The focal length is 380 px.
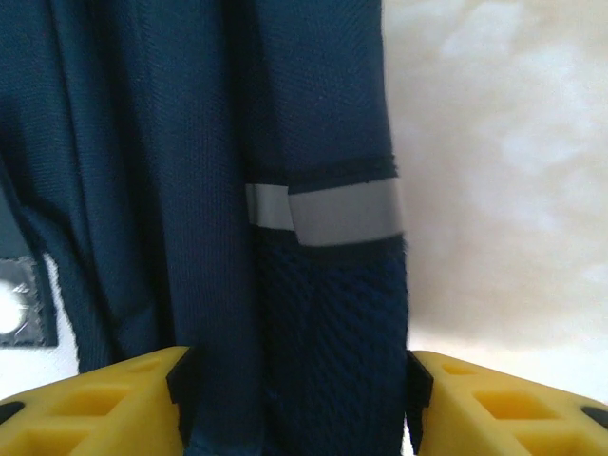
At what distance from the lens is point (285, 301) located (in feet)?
0.291

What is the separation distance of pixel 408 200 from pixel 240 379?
0.222 ft

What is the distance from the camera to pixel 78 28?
3.08 inches

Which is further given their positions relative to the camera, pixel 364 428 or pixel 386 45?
pixel 386 45

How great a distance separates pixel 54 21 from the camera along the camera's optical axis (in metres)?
0.078

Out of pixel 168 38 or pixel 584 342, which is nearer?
pixel 168 38

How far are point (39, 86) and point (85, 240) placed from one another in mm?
35

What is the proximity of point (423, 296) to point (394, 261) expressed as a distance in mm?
48

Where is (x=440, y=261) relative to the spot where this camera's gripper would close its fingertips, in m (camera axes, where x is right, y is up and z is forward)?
(0.042, 0.025, 0.017)

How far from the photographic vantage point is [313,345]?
0.264ft

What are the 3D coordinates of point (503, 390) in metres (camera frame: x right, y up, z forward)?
(0.039, -0.031, 0.071)

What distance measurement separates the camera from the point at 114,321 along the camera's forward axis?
9.0cm

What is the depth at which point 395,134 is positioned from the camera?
0.358 feet

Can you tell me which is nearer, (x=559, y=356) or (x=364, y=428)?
(x=364, y=428)

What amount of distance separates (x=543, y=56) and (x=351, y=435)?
10.8 cm

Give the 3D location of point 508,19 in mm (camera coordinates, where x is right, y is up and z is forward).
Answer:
(57, 57, 100)

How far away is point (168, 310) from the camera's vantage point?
9.2 centimetres

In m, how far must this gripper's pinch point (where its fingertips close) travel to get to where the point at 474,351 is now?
0.056

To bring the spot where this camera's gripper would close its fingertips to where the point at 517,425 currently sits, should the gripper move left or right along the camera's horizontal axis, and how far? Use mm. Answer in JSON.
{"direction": "right", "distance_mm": 34}

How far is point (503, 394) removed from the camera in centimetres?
7.1

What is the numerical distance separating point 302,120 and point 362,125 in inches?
0.44

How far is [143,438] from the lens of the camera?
6.4 cm

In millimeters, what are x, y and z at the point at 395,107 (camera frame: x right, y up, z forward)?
(28, 36, 108)
